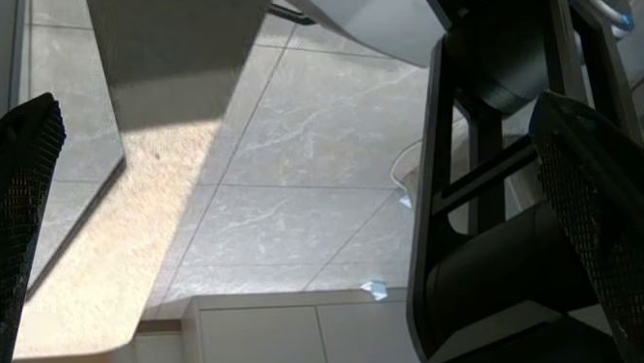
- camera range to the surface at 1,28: 82 cm
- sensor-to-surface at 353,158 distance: 180 cm
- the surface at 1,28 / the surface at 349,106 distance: 92 cm
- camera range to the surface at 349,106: 158 cm
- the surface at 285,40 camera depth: 134 cm
